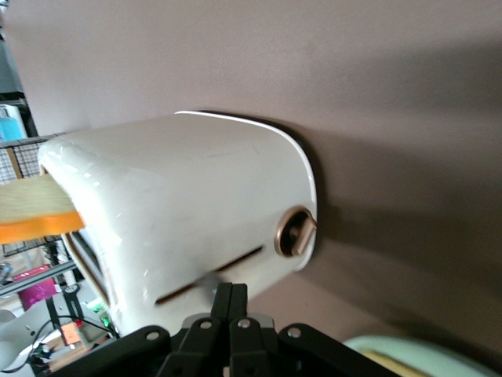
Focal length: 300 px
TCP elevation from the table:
0.118 meters
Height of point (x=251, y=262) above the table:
0.082 meters
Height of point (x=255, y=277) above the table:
0.078 meters
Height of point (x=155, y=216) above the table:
0.136 meters
